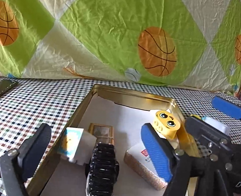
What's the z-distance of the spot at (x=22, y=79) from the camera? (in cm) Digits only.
36.6

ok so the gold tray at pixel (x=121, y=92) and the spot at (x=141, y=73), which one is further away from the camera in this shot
spot at (x=141, y=73)

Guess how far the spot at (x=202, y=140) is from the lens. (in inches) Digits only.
4.1

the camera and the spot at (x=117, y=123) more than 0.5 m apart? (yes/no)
No.

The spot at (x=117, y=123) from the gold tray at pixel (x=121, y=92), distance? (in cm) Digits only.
7.8

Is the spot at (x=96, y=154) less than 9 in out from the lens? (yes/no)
Yes.

